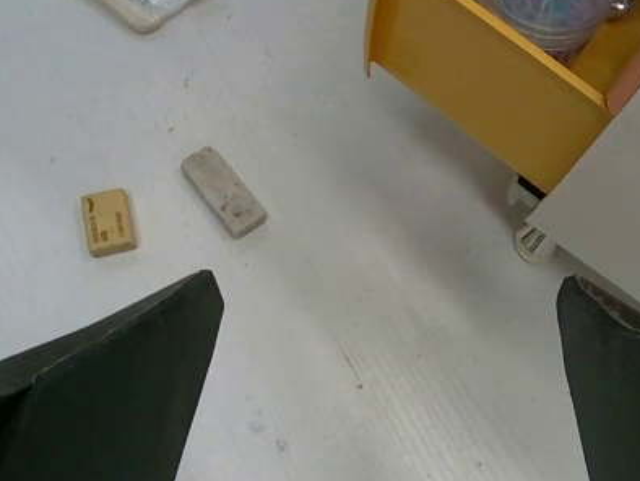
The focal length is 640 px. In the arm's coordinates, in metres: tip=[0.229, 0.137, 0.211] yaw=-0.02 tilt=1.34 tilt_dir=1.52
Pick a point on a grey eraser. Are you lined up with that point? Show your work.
Grey eraser: pixel (223, 189)
Where the gripper would land if lowered vertically: (338, 418)
Error right in the image ≈ -0.071 m
Error up in the image ≈ 0.118 m
Image right, in the arm's axes = (cos(yaw), sin(yaw)) = (cos(-0.02), sin(-0.02)) = (1.000, -0.020)
Image up, in the arm's axes = (-sin(yaw), cos(yaw)) = (0.020, 1.000)
Move = error right × image right + error up × image up = -0.071 × (1.000, -0.020) + 0.118 × (0.020, 1.000) = (-0.069, 0.119) m
Goal = tip + move = (0.229, 0.137) + (-0.069, 0.119) = (0.160, 0.256) m
Length of the move = √((-0.069)² + 0.119²) = 0.138 m
Lined up (within 0.02 m)? 0.138 ≥ 0.02, so no
